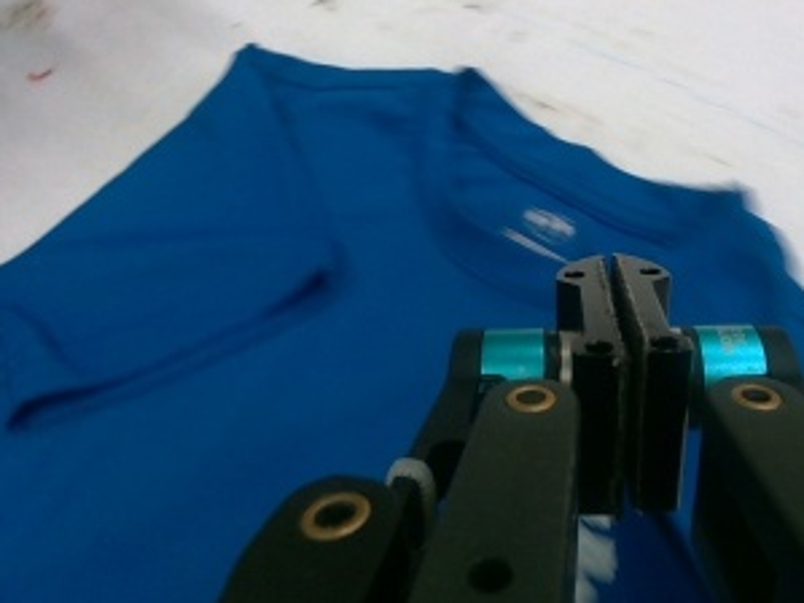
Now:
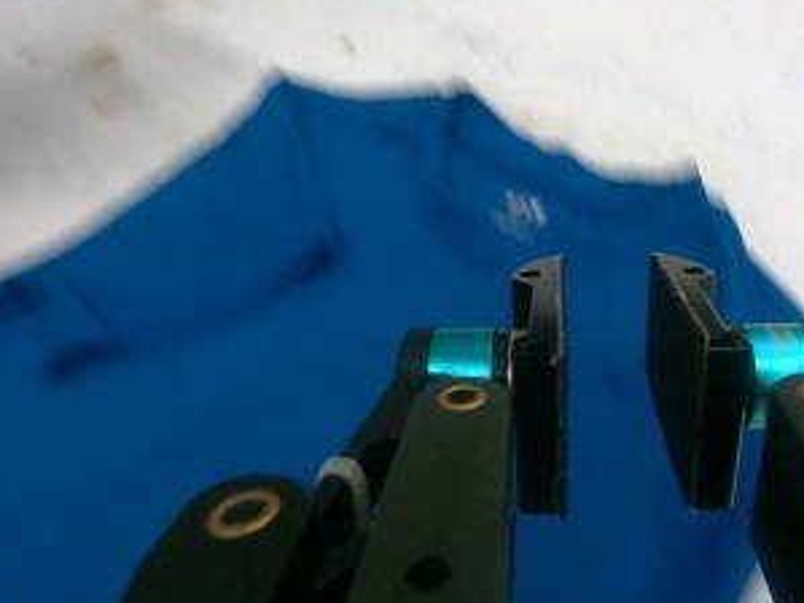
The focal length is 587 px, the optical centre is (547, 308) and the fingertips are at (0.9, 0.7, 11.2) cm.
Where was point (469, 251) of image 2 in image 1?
[486, 272]
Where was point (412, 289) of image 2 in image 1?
[424, 317]
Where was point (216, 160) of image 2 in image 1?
[180, 149]
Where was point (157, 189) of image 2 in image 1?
[108, 182]
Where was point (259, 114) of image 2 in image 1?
[225, 87]
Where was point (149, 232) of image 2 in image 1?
[106, 242]
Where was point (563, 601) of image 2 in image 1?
out of view
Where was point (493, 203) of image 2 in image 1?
[510, 212]
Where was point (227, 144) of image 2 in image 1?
[188, 123]
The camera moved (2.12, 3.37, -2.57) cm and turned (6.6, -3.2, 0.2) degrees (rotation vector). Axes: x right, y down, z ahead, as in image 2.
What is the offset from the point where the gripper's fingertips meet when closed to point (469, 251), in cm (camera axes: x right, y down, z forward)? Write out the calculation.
In image 1: (486, 272)
Lens distortion: small
Corrected for the turn = (486, 272) rotated by (-6.6, 3.2, -0.2) degrees = (519, 340)
Parallax in y = 340 - 251 = 89 px
Pixels from centre = 340 - 308 = 32 px
Depth = (focal length · move down - pixels from centre · move ahead) / parallax = (587 · 3.37 - 32 · (-2.57)) / 89 = (1978.19 - (-82.24)) / 89 = 2060.43 / 89 = 23.2 cm
Right of the camera = (x - centre x) · depth / focal length = (469 - 547) · 23.2 / 587 = -3.1 cm
Down from the camera = (y - centre y) · depth / focal length = (251 - 308) · 23.2 / 587 = -2.3 cm
Offset = (right, down, depth) - fingertips = (-3.1, -2.3, 23.2) - (0.9, 0.7, 11.2) = (-4.0, -3.0, 12.0) cm
Between the fingers? no
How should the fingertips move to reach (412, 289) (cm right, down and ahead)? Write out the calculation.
In image 1: (424, 317)
Lens distortion: small
Corrected for the turn = (424, 317) rotated by (-6.6, 3.2, -0.2) degrees = (457, 385)
Parallax in y = 385 - 289 = 96 px
Pixels from centre = 385 - 308 = 77 px
Depth = (focal length · move down - pixels from centre · move ahead) / parallax = (587 · 3.37 - 77 · (-2.57)) / 96 = (1978.19 - (-197.89)) / 96 = 2176.08 / 96 = 22.7 cm
Right of the camera = (x - centre x) · depth / focal length = (412 - 547) · 22.7 / 587 = -5.2 cm
Down from the camera = (y - centre y) · depth / focal length = (289 - 308) · 22.7 / 587 = -0.7 cm
Offset = (right, down, depth) - fingertips = (-5.2, -0.7, 22.7) - (0.9, 0.7, 11.2) = (-6.1, -1.4, 11.5) cm
Between the fingers? no
